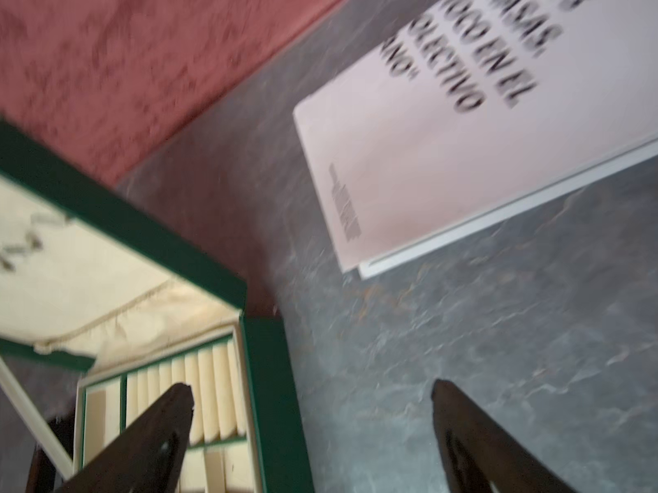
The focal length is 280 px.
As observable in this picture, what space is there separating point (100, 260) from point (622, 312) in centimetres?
33.3

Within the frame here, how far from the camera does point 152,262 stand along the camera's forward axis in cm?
16.5

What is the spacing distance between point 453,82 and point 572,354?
0.180m

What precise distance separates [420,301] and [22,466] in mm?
640

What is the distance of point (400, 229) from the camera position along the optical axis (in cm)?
19.1

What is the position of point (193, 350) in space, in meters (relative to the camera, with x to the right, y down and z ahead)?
(-0.114, 0.081, 0.224)

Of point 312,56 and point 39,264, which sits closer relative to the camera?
point 39,264

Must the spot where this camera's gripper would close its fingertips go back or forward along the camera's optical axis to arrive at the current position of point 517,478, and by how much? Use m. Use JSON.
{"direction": "back", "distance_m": 0.032}

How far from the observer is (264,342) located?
22.6 cm

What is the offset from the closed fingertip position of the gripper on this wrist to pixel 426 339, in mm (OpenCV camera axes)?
(79, 16, 118)

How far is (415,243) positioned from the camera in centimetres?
22.7

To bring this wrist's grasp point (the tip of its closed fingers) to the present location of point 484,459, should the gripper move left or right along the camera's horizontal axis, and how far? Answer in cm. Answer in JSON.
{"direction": "right", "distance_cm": 4.5}

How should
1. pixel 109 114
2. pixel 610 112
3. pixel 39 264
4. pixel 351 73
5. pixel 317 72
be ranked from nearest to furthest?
pixel 610 112 < pixel 39 264 < pixel 351 73 < pixel 317 72 < pixel 109 114

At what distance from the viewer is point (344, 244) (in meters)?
0.206

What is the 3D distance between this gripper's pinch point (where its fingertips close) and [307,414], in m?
0.162

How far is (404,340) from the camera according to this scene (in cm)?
21.9

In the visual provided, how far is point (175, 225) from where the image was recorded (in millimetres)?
357

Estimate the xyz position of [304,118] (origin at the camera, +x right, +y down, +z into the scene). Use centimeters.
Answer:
(-2.3, -10.8, 24.8)

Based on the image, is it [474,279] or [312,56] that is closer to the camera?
[474,279]

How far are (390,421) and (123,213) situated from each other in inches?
8.88

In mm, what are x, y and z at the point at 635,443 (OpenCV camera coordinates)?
(165, 100, 166)

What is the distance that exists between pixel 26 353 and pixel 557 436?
44.5 centimetres

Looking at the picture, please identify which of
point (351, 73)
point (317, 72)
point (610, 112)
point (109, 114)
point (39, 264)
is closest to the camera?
point (610, 112)

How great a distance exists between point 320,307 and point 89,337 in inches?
9.23

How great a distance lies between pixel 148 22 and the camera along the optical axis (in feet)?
0.966

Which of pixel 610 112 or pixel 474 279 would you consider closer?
pixel 610 112

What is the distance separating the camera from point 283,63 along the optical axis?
0.332 meters
